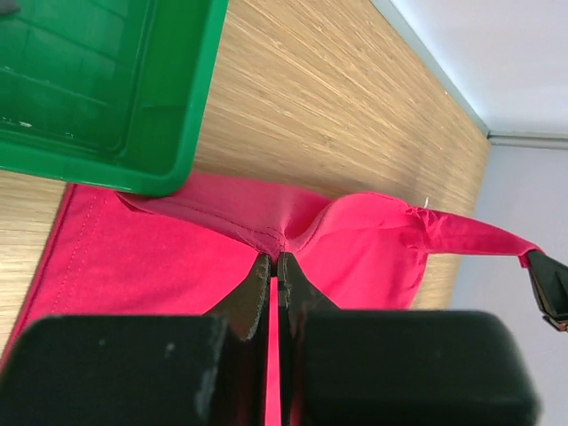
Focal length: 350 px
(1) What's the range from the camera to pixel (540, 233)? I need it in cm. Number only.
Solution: 77
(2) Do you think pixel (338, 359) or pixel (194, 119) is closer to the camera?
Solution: pixel (338, 359)
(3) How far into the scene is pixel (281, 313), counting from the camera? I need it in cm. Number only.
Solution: 8
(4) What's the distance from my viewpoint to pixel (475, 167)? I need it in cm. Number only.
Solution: 77
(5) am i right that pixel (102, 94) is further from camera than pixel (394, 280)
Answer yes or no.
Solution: no
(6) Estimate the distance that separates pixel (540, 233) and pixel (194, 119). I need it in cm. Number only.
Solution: 86
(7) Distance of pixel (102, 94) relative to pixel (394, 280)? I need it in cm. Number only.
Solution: 45
